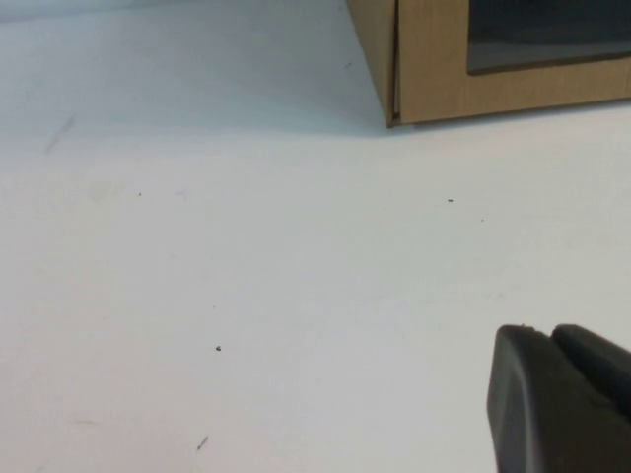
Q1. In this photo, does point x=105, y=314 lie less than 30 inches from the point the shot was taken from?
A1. Yes

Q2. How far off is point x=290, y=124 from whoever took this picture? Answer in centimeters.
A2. Around 49.7 centimeters.

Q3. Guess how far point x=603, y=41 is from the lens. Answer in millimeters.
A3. Roughly 430 millimeters from the viewpoint.

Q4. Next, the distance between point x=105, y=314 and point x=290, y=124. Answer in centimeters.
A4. My estimate is 22.9 centimeters.

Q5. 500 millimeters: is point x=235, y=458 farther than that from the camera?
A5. No

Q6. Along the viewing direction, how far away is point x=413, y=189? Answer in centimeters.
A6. Depth: 40.6 centimeters.

